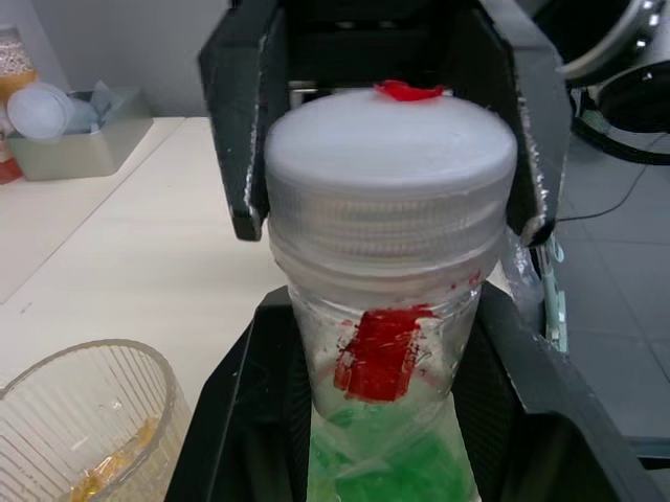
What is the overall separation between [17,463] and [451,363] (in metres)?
0.175

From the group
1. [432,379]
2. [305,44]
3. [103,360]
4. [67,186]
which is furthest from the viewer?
[67,186]

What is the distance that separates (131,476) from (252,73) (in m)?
0.127

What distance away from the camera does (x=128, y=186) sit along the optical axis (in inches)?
18.67

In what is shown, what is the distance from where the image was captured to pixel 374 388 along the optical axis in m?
0.065

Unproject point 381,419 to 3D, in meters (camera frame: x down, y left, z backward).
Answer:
(0.030, -0.008, -0.073)

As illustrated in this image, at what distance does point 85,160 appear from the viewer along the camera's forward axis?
1.563 ft

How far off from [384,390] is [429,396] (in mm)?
11

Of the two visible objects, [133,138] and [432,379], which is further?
[133,138]

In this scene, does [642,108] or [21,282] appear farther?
[21,282]

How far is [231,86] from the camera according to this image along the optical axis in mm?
66

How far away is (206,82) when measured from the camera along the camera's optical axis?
68mm

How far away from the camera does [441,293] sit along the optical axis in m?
0.056

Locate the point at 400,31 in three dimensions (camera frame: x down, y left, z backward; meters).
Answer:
(-0.051, -0.015, -0.096)

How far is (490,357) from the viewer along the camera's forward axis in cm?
6.2

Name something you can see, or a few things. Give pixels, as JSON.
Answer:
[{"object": "glass", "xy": [87, 416]}]

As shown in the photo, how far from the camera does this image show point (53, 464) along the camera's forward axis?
16.8cm

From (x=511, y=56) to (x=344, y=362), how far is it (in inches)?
2.22
